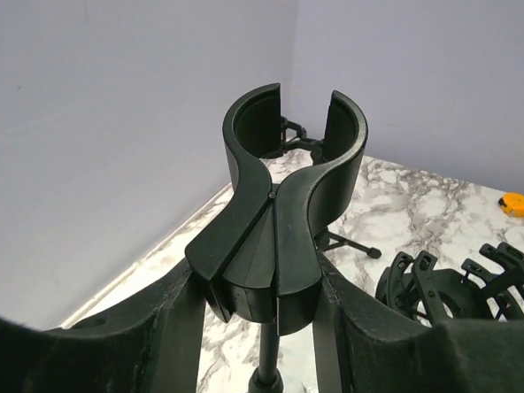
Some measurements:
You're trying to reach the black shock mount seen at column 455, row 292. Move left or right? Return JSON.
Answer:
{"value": "right"}
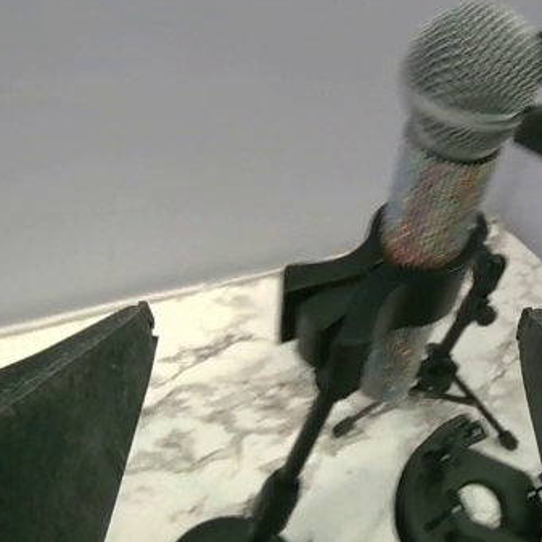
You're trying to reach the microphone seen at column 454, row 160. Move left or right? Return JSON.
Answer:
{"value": "right"}
